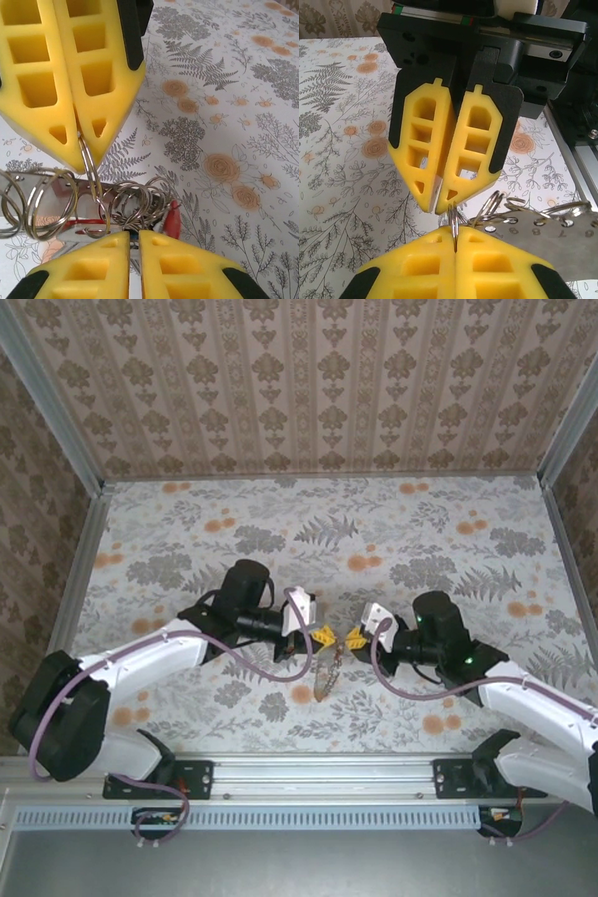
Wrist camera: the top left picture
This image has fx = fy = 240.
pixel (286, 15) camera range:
56 cm
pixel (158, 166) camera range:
28 cm
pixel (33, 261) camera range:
21 cm
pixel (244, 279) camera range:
6 cm
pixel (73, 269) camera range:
7 cm
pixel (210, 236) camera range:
24 cm
